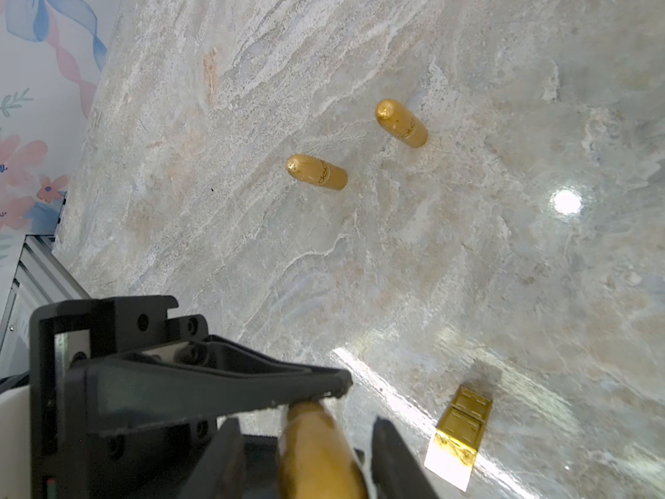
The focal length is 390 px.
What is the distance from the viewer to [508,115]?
272mm

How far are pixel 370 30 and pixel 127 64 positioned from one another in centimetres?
33.3

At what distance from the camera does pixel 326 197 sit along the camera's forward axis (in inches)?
13.34

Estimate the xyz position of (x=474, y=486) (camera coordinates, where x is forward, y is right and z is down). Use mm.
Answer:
(290, 97, 151)

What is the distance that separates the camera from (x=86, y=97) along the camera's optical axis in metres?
0.543

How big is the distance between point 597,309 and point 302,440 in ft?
0.758

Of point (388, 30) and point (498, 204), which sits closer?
point (498, 204)

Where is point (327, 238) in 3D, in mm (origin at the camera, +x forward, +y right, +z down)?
(340, -5, -10)

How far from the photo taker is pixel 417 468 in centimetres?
8.0

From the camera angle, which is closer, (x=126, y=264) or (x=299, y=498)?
(x=299, y=498)

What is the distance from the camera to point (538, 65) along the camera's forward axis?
26.3 cm

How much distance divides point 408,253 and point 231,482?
0.790 feet

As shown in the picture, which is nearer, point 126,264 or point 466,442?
point 466,442

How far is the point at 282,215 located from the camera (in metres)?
0.360

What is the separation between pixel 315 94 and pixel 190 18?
0.198 metres

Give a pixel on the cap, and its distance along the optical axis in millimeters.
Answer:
(323, 483), 87 millimeters

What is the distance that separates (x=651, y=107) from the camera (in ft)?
0.780

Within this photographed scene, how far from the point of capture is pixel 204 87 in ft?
1.328
